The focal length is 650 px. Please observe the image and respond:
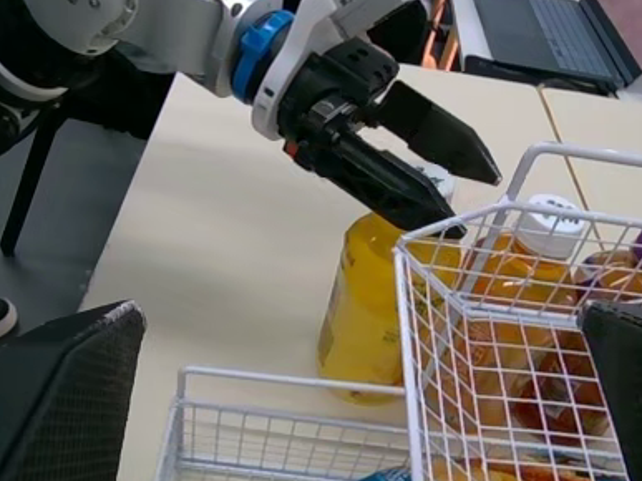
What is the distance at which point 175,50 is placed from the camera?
1.085 ft

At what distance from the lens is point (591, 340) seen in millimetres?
103

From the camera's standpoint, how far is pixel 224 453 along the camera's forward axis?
34.8 centimetres

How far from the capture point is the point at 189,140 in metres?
0.554

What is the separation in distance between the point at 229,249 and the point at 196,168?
9.7 cm

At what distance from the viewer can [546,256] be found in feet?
0.962

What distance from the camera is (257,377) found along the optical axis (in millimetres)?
294

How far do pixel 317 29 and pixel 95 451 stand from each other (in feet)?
0.789

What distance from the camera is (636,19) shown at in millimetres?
1079

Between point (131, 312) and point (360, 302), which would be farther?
point (360, 302)

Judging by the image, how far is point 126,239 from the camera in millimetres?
458

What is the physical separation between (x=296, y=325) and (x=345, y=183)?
143 mm

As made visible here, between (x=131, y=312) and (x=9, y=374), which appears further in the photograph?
(x=131, y=312)

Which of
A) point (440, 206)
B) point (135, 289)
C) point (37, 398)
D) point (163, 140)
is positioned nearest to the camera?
point (37, 398)

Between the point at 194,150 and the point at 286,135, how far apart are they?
9.78 inches

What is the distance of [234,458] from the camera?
34.7cm

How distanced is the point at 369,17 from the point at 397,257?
0.116 meters

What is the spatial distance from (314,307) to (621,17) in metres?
0.951

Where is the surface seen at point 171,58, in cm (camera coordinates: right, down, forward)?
(-7.6, -9.3, 33.4)

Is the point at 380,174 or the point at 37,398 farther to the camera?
the point at 380,174

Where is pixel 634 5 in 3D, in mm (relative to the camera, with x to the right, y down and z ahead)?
(527, -394, 1095)

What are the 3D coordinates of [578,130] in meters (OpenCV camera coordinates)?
(0.264, -0.113, 0.670)

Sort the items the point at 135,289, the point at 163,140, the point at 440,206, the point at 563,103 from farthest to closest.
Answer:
the point at 563,103, the point at 163,140, the point at 135,289, the point at 440,206
